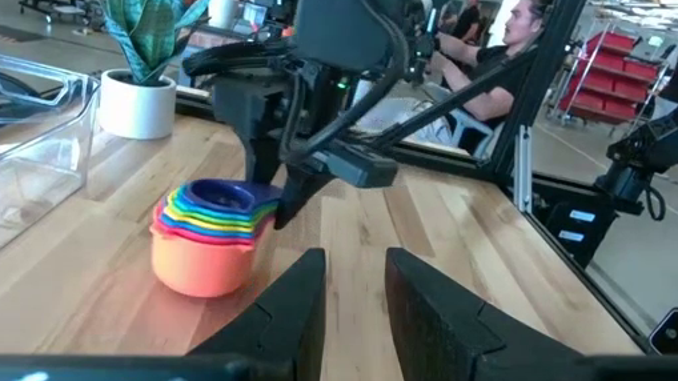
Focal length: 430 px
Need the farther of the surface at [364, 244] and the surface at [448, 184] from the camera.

the surface at [448, 184]

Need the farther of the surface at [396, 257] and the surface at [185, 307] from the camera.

the surface at [185, 307]

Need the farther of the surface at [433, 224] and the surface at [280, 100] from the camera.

the surface at [433, 224]

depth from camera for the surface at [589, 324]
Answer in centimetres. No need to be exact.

around 44 cm

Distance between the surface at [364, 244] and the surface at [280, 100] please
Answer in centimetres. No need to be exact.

around 21 cm

